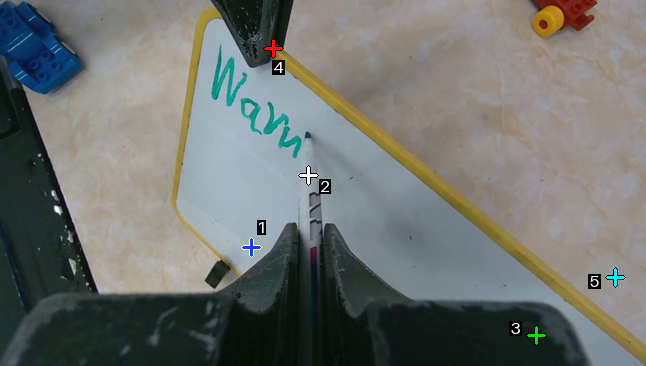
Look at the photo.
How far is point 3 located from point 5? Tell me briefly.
Taking depth into account, point 3 and point 5 are 40.3cm apart.

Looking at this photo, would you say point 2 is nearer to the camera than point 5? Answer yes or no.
yes

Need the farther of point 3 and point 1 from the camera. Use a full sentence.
In this photo, of point 3 and point 1, the more distant one is point 1.

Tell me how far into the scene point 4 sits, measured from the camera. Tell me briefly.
The depth at point 4 is 16.4cm.

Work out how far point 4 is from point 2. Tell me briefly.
Measured in 3D, the distance from point 4 to point 2 is 6.7cm.

